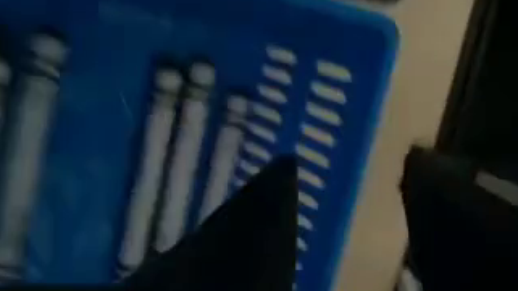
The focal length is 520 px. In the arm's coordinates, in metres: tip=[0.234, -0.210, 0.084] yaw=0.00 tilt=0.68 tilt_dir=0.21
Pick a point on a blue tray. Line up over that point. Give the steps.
Blue tray: pixel (131, 16)
Spot straight below the gripper: (175, 98)
Error right in the image: about -0.013 m
Error up in the image: about 0.028 m
Image right, in the arm's axes = (cos(yaw), sin(yaw)) = (cos(0.00), sin(0.00)) = (1.000, 0.000)
Image up, in the arm's axes = (-sin(yaw), cos(yaw)) = (0.000, 1.000)
Move = error right * image right + error up * image up = -0.013 * (1.000, 0.000) + 0.028 * (0.000, 1.000) = (-0.013, 0.028) m
Target = tip + move = (0.234, -0.210) + (-0.013, 0.028) = (0.221, -0.182) m
Length of the move = sqrt((-0.013)^2 + 0.028^2) = 0.031 m
Lined up before moving (within 0.02 m)? 0.031 >= 0.02, so no
